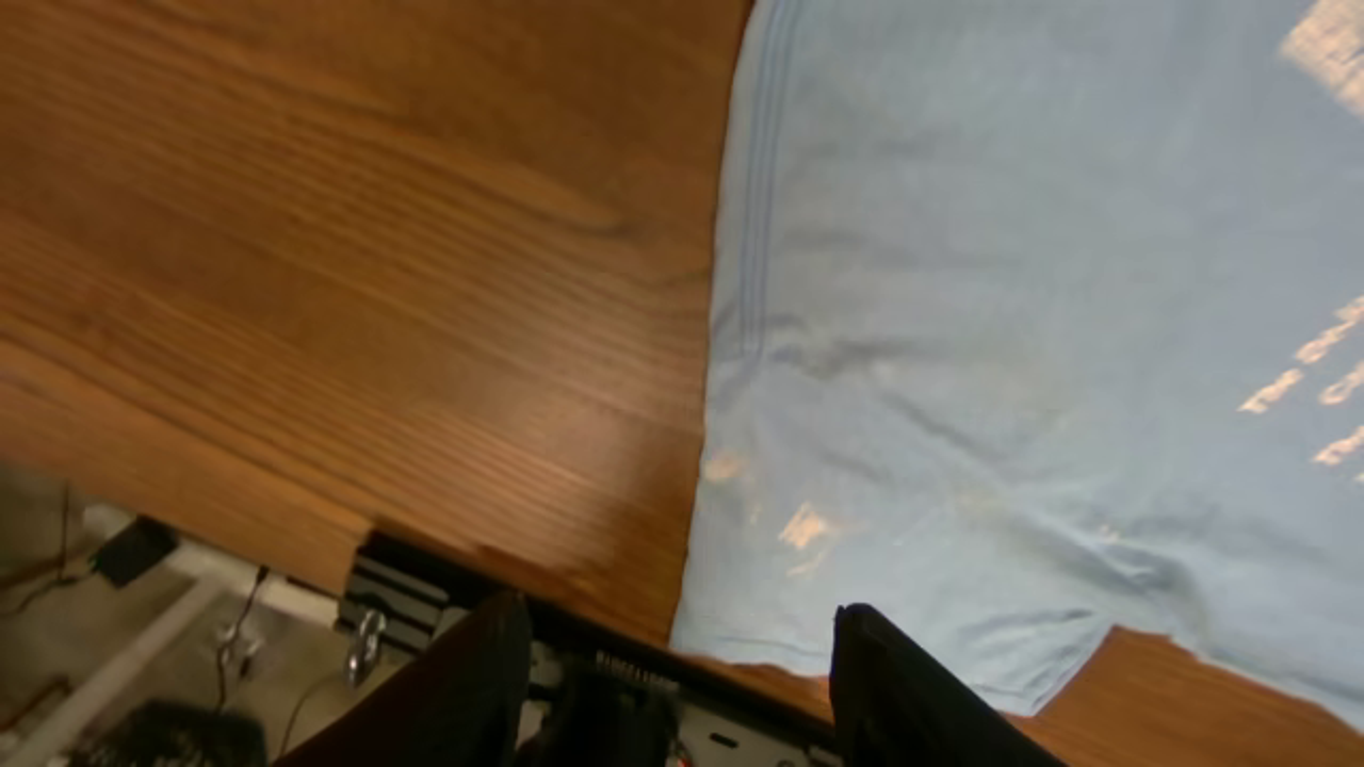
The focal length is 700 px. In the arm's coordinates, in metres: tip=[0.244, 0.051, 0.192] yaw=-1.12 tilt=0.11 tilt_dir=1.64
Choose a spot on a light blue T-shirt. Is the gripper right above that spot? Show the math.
Light blue T-shirt: pixel (1034, 457)
Going straight down, the gripper lands at: (735, 272)
Offset right in the picture ~ 0.130 m
Offset up in the picture ~ -0.076 m
Picture right, in the arm's axes = (cos(yaw), sin(yaw)) = (cos(-1.12), sin(-1.12)) = (0.436, -0.900)
Picture up, in the arm's axes = (-sin(yaw), cos(yaw)) = (0.900, 0.436)
Move = offset right * picture right + offset up * picture up = 0.130 * (0.436, -0.900) + (-0.076) * (0.900, 0.436) = (-0.012, -0.150) m
Target = tip + move = (0.244, 0.051) + (-0.012, -0.150) = (0.232, -0.099) m
Length of the move = sqrt((-0.012)**2 + (-0.150)**2) = 0.150 m
Lined up (within 0.02 m)? 0.150 >= 0.02, so no
